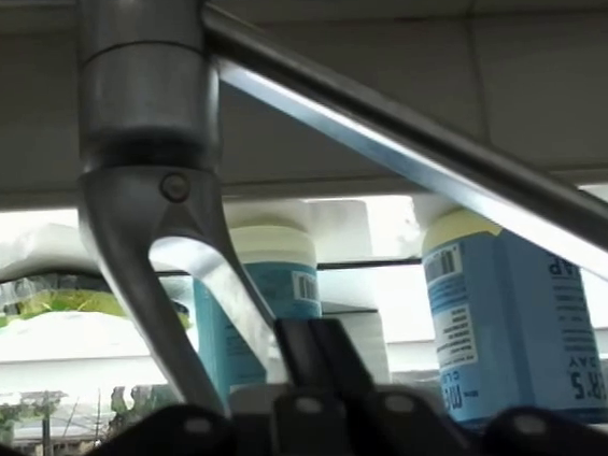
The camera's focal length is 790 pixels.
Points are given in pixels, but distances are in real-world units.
1. The spot at pixel x=232, y=425 and the spot at pixel x=288, y=378: distance? Tell me briefly.
~22 millimeters
2. Using depth, how far is the nozzle near x=497, y=164 from the looped tap lever near x=121, y=260? Tell me briefly.
About 118 millimeters apart.
3. Which of the two, the spot at pixel x=296, y=42 or the nozzle near x=497, y=164, is further from the camera? Tell me briefly.
The spot at pixel x=296, y=42, I'd say.
4. If you measured from the camera, how much farther would the spot at pixel x=598, y=189 be than the looped tap lever near x=121, y=260? Tell me briefly.
My estimate is 146 millimeters.
5. i need the depth for the spot at pixel x=232, y=425
Tell me briefly.
That's 126 millimeters.
6. Checking: how far is the spot at pixel x=482, y=112 from my camera right now? Tell me briefly.
I'd estimate 371 millimeters.
7. In three-dimensional space, how far apart are the spot at pixel x=598, y=189 and the spot at pixel x=296, y=42? Tell me briefly.
Around 148 millimeters, point to point.
8. Pick the farther one: the spot at pixel x=448, y=115 or the spot at pixel x=288, y=378. Tell me briefly.
It would be the spot at pixel x=448, y=115.
